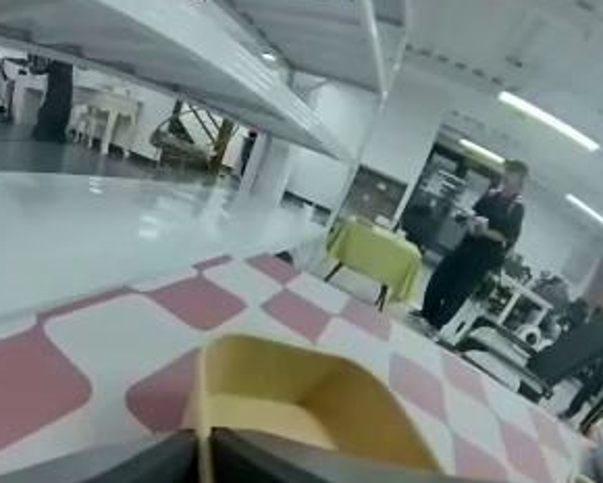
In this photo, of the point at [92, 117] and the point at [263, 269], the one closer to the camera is the point at [263, 269].
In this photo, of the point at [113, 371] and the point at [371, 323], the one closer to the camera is the point at [113, 371].
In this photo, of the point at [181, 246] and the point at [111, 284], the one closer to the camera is the point at [111, 284].
